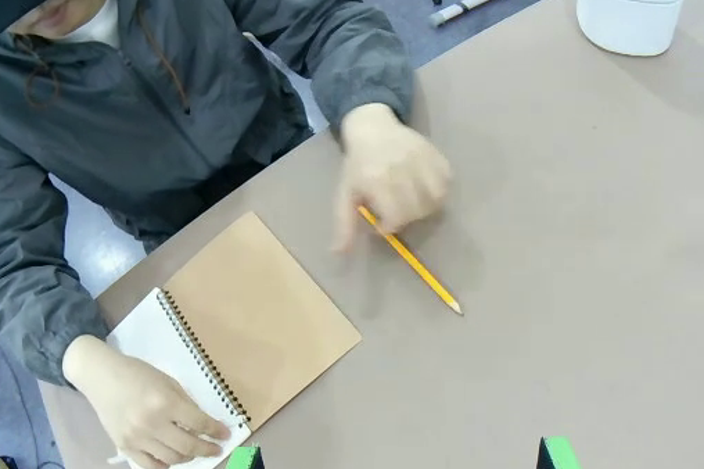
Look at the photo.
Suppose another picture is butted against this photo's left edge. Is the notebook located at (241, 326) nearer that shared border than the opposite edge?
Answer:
yes
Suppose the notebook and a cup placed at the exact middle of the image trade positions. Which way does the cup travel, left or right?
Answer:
left
